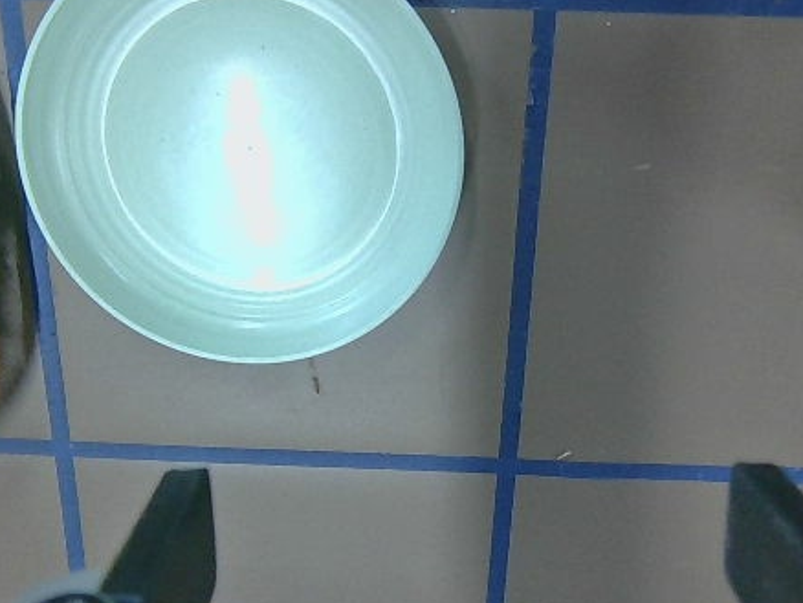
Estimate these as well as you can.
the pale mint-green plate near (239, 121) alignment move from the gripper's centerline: Left: 0.093 metres, then up: 0.058 metres
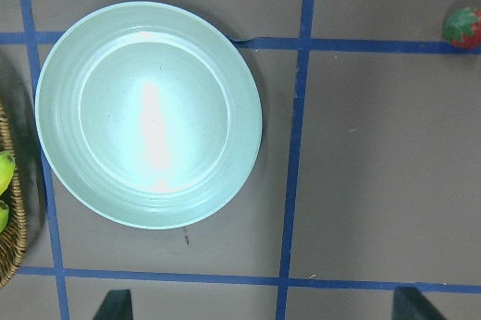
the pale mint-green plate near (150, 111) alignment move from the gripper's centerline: Left: 0.089 metres, then up: 0.061 metres
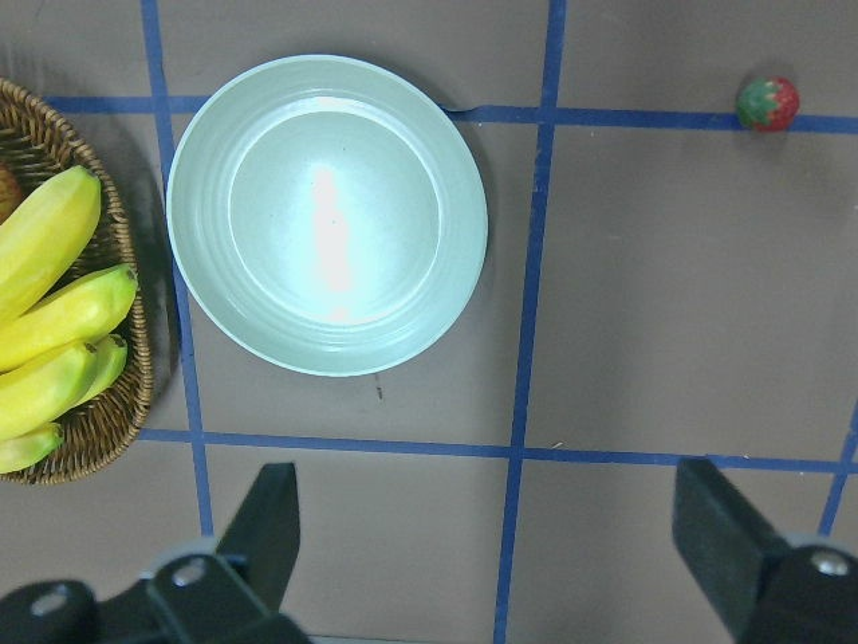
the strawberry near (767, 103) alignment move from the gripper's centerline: Right: 0.166 metres, then up: 0.117 metres
